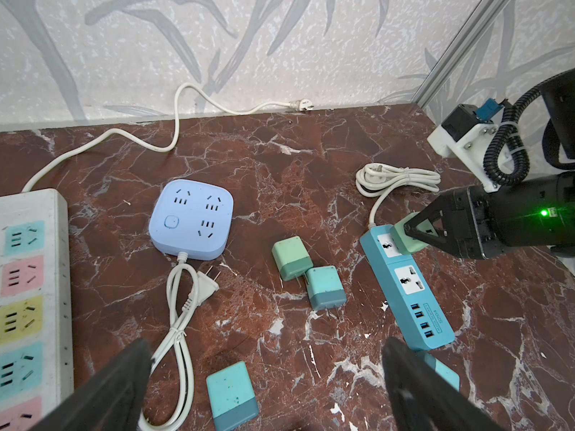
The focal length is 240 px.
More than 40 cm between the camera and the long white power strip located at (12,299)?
No.

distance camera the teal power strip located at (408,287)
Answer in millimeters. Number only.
342

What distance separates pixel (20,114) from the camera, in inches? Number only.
13.7

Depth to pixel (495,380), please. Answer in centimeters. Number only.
34.3

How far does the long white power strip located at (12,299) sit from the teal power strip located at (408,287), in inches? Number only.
17.6

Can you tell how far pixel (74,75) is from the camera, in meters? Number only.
0.344

